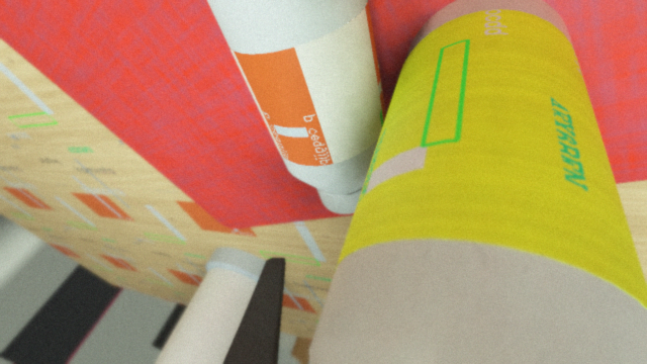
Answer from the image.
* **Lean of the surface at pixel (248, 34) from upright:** 82 degrees
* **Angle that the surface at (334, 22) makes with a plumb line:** 37 degrees
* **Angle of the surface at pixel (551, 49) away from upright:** 0 degrees
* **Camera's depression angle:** 37 degrees
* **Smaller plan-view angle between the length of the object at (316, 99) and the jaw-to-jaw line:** 73 degrees
